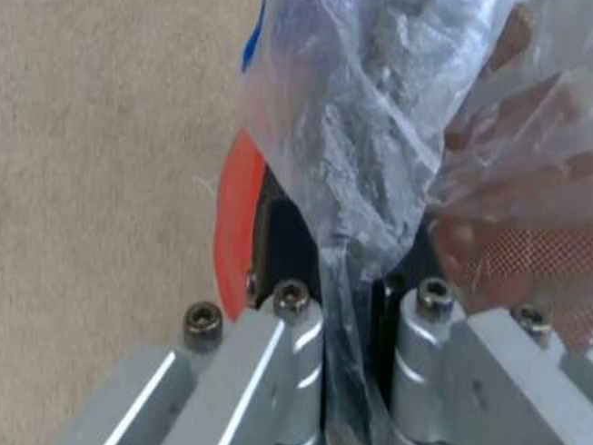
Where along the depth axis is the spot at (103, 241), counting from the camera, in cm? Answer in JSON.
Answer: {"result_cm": 41.9}
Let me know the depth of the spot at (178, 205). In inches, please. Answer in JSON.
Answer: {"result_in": 17.3}
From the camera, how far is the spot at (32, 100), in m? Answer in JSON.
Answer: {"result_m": 0.407}
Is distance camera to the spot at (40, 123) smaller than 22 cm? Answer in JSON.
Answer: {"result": false}
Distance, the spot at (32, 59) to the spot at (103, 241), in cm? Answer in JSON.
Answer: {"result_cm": 14.5}
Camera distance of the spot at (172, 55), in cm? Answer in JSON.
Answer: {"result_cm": 44.4}
